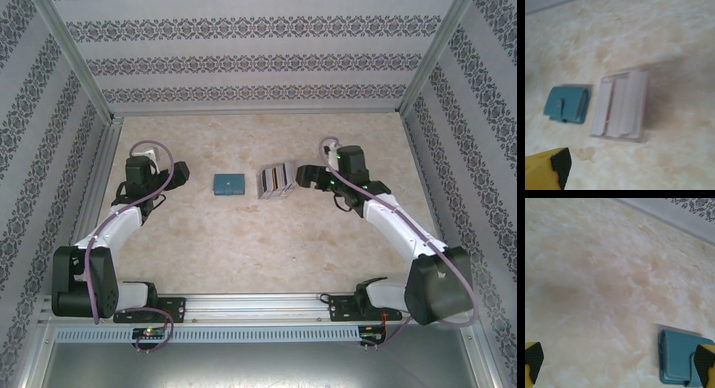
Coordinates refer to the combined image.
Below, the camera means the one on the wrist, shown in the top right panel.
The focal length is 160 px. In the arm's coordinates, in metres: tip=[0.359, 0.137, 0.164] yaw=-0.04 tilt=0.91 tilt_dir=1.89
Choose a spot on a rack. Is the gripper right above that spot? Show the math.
Rack: at (621, 107)
Going straight down, the gripper lands at: (686, 157)
Error right in the picture ≈ -0.066 m
Error up in the picture ≈ 0.061 m
Picture right, in the arm's axes = (cos(yaw), sin(yaw)) = (cos(-0.04), sin(-0.04)) = (0.999, -0.040)
Picture up, in the arm's axes = (-sin(yaw), cos(yaw)) = (0.040, 0.999)
Move = error right × picture right + error up × picture up = -0.066 × (0.999, -0.040) + 0.061 × (0.040, 0.999) = (-0.063, 0.064) m
Target = tip + move = (0.359, 0.137) + (-0.063, 0.064) = (0.296, 0.201) m
Distance to move = √((-0.063)² + 0.064²) = 0.090 m
Lined up (within 0.02 m)? 0.090 ≥ 0.02, so no
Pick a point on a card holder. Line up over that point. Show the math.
Card holder: at (567, 105)
Going straight down, the gripper lands at: (686, 157)
Error right in the picture ≈ -0.223 m
Error up in the picture ≈ 0.100 m
Picture right, in the arm's axes = (cos(yaw), sin(yaw)) = (cos(-0.04), sin(-0.04)) = (0.999, -0.040)
Picture up, in the arm's axes = (-sin(yaw), cos(yaw)) = (0.040, 0.999)
Move = error right × picture right + error up × picture up = -0.223 × (0.999, -0.040) + 0.100 × (0.040, 0.999) = (-0.219, 0.109) m
Target = tip + move = (0.359, 0.137) + (-0.219, 0.109) = (0.140, 0.246) m
Distance to move = √((-0.219)² + 0.109²) = 0.245 m
Lined up before the move (within 0.02 m)? 0.245 ≥ 0.02, so no
